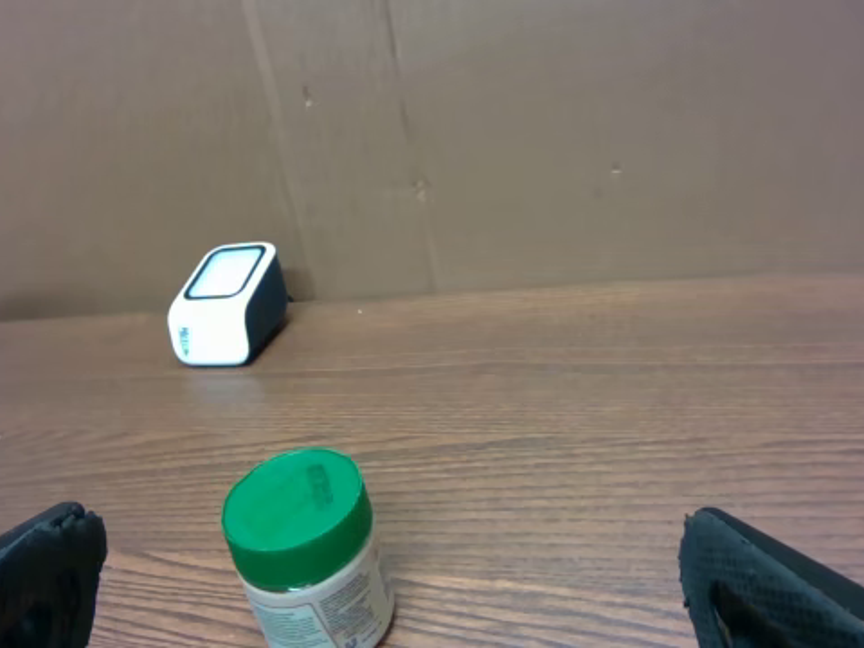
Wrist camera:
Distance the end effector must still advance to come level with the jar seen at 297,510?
Close to 0.127 m.
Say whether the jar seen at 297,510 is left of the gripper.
Yes
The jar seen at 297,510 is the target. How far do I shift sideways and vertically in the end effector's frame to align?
You'd move 0.047 m to the left and 0.111 m down.
